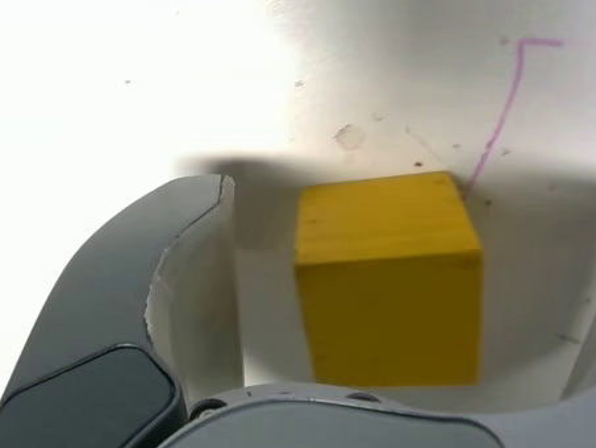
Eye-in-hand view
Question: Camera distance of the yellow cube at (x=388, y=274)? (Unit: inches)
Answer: I'd say 4.4 in.

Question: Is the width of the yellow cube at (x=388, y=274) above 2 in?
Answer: No.

